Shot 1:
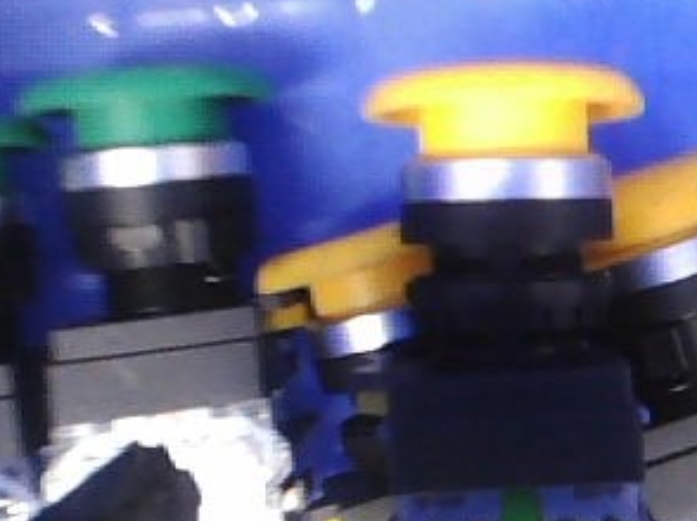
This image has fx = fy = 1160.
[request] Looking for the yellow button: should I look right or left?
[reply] Right.
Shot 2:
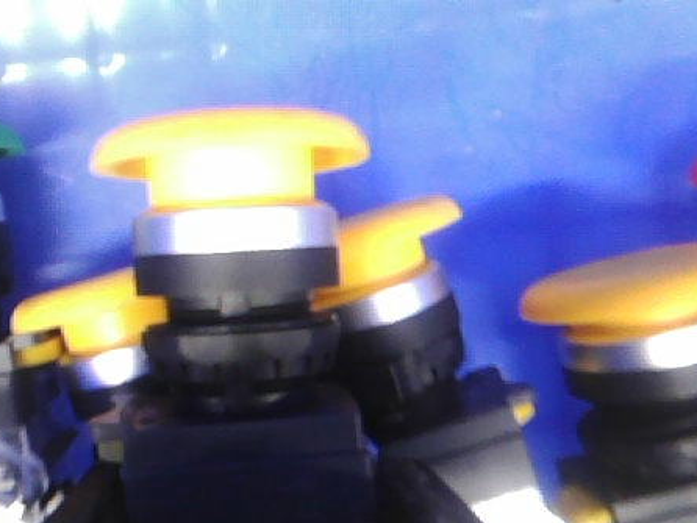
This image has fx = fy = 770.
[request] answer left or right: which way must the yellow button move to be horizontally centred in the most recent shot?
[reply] Right.
